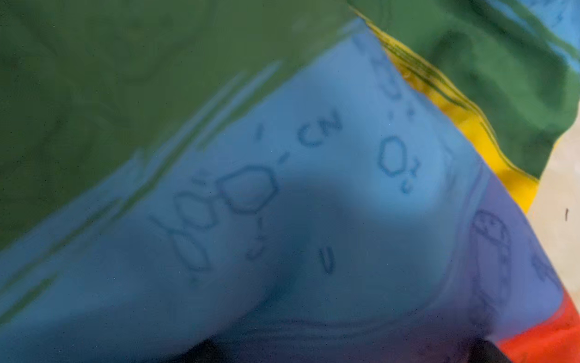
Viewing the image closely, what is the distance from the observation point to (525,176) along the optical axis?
11.9 centimetres

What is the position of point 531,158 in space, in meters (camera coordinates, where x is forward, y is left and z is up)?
(0.118, -0.104, 0.009)

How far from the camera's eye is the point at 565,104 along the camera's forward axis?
109mm

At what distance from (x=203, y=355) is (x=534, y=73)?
0.468 feet

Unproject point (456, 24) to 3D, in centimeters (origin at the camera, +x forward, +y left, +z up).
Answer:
(10.5, -6.1, 5.4)

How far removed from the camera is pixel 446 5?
0.341 feet

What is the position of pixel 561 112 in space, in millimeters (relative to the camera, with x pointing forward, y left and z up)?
(111, -112, 27)

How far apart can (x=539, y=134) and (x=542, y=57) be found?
0.095 ft

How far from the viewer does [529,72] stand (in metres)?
0.108

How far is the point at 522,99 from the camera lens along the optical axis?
110 mm

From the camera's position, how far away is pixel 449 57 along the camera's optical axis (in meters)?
0.109

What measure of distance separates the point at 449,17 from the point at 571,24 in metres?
0.046

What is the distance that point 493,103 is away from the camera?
11.2 centimetres

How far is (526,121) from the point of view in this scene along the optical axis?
11.2cm

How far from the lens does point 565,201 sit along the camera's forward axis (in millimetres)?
152
